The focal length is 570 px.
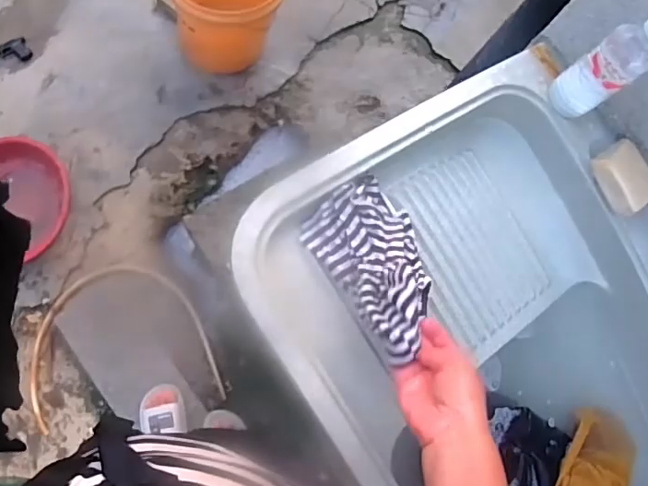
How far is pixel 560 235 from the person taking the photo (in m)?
0.815

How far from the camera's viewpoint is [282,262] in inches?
25.59

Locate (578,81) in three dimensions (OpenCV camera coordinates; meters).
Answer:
(0.336, -0.219, 0.675)

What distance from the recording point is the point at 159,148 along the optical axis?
1.693 meters

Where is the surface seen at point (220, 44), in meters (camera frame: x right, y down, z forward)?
(-0.293, -0.600, 1.608)

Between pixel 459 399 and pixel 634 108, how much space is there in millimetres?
516

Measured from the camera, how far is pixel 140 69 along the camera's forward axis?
67.40 inches

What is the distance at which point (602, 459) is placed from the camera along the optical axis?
82.0cm

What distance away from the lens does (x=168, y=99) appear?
1.744m

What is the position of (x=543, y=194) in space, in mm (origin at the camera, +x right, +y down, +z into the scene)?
(332, -79, 812)

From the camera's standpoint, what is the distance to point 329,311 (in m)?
0.657

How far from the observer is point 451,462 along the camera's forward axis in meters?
0.468

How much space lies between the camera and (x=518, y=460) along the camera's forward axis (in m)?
0.779
